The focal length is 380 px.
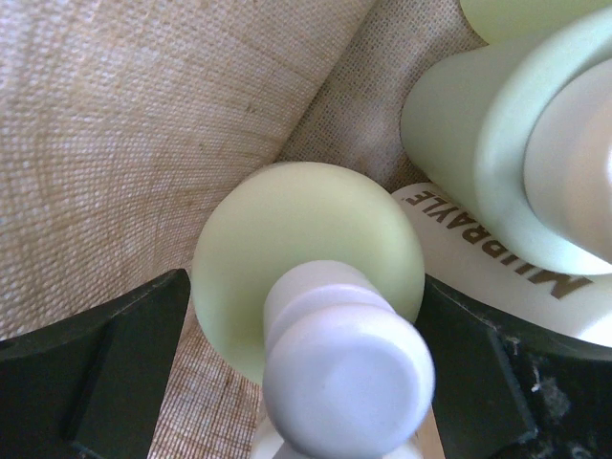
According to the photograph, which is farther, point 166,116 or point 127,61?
point 166,116

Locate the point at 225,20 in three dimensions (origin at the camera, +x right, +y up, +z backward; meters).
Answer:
(-0.022, 0.063, -0.109)

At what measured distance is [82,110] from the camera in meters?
0.092

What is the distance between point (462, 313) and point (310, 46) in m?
0.118

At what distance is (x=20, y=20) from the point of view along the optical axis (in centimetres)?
6.9

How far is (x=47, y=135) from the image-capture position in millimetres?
88

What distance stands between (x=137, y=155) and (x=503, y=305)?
0.122m

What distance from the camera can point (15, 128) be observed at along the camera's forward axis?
3.15 inches

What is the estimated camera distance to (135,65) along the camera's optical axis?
0.096 meters

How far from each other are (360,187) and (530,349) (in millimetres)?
58

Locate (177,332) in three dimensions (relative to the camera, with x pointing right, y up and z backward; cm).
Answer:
(-4.6, -3.7, -13.9)

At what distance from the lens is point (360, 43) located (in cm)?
18.7

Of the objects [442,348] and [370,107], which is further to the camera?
[370,107]

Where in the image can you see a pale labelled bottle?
(497, 258)

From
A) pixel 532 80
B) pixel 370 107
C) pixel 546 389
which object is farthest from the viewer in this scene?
pixel 370 107

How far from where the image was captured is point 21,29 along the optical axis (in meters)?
0.070

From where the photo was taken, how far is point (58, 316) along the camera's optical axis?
11.1 cm

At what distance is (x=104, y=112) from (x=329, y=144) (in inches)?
5.11

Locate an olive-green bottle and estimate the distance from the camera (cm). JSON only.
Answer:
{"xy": [306, 239], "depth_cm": 10.3}
